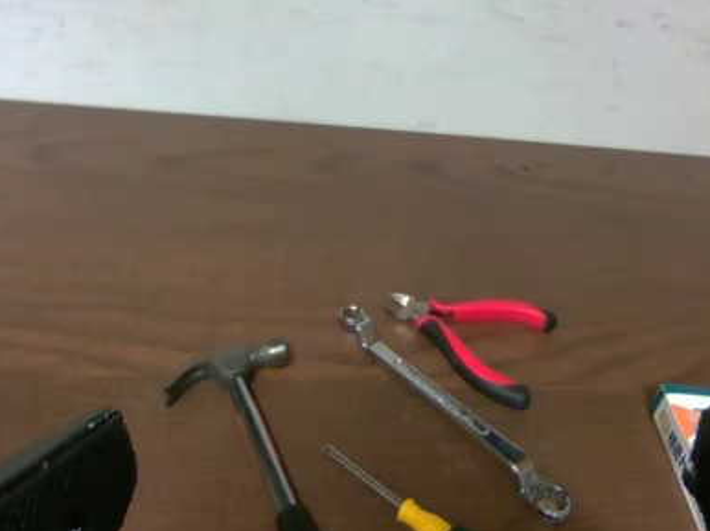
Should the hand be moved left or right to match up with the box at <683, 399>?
right
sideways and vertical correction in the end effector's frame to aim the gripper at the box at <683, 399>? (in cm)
right by 14.7 centimetres and down by 13.6 centimetres
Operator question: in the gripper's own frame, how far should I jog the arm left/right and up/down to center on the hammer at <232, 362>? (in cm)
left by 8.9 centimetres and down by 11.8 centimetres
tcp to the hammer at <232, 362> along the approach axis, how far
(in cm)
18.5 centimetres
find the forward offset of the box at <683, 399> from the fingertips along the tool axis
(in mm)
178 millimetres
